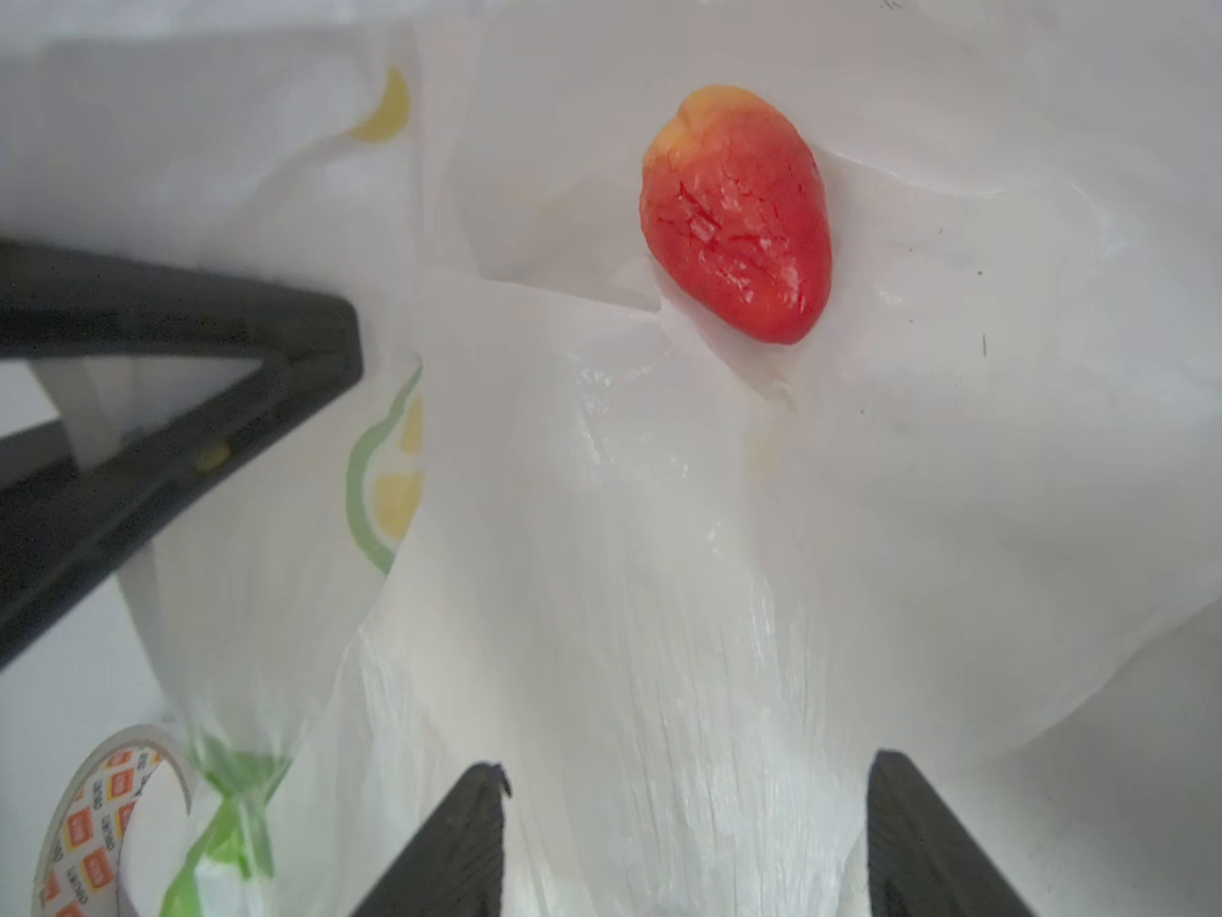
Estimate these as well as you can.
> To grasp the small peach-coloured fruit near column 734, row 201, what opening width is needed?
That'd be about 2.8 in.
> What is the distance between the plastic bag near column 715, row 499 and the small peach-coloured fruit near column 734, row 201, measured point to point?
approx 3.4 in
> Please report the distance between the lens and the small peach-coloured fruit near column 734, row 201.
Roughly 7.7 in from the viewpoint.
